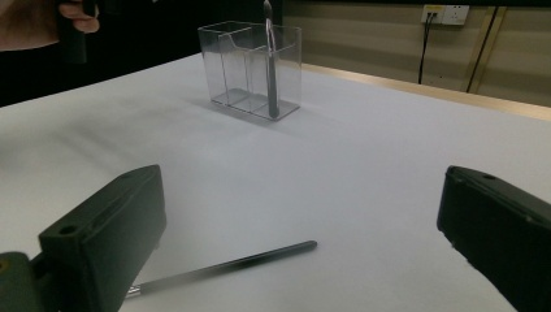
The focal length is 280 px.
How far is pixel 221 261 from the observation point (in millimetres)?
188

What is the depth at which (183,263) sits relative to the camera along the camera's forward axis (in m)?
0.188

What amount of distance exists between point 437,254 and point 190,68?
524mm

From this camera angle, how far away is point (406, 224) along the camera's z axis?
20.6 centimetres

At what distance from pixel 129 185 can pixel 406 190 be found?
22.1 centimetres

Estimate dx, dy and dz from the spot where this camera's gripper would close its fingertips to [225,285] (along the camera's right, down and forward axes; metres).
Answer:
(-0.039, 0.074, 0.061)

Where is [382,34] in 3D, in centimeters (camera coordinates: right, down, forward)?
(53.0, -59.7, 138.4)

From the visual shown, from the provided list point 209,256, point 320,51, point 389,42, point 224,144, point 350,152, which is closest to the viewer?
point 209,256

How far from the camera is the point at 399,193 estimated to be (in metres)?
0.234

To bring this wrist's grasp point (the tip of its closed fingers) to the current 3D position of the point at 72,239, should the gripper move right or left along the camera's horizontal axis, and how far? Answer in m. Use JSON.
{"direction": "left", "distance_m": 0.047}

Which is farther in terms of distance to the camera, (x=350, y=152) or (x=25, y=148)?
(x=25, y=148)

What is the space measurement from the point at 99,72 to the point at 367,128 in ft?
2.728

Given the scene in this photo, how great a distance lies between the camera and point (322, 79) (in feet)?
1.525

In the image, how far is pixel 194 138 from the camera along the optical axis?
1.075 ft

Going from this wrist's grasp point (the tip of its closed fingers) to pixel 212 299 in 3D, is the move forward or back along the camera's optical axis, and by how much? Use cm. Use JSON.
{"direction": "forward", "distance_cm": 5.4}

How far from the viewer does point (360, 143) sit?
0.988 ft

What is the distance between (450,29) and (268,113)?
126.3 cm

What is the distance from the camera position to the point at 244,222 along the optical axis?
215 mm

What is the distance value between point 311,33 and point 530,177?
1.544 meters

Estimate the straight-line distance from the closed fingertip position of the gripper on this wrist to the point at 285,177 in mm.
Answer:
147

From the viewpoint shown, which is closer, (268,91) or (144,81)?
(268,91)

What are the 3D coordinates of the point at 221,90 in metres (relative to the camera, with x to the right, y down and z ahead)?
(-0.073, -0.089, 0.387)

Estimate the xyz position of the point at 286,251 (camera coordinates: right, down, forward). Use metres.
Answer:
(0.008, 0.065, 0.190)

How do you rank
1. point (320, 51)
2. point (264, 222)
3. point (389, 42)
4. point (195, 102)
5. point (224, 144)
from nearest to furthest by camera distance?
point (264, 222), point (224, 144), point (195, 102), point (389, 42), point (320, 51)

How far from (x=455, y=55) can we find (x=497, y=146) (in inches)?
47.72

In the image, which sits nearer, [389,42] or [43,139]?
[43,139]

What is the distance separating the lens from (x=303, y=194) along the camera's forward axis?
0.783 feet
